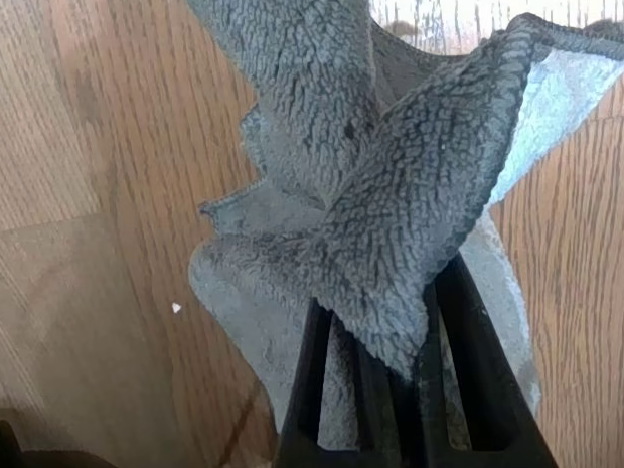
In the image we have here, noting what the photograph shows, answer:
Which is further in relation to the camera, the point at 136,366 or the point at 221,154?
the point at 136,366

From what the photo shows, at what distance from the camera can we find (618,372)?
0.504m

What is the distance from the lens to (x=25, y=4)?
1.382 ft

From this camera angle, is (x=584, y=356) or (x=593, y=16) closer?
(x=593, y=16)

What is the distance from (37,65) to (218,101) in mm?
120

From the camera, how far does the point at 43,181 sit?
18.14 inches

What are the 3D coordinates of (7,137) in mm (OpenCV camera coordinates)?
(-211, -67, 451)

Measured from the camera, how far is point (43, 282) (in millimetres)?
488

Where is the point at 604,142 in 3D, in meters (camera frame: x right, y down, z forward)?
(0.202, -0.064, 0.444)

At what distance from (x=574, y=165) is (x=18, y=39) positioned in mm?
383

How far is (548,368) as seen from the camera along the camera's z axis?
1.663 feet

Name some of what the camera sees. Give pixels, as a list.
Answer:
- cloth [352,188]

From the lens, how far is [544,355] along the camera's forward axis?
0.503 metres

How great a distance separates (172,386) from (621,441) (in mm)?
376

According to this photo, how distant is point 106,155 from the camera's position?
0.453m

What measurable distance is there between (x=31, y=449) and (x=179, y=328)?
0.179 m

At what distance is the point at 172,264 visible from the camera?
480 millimetres
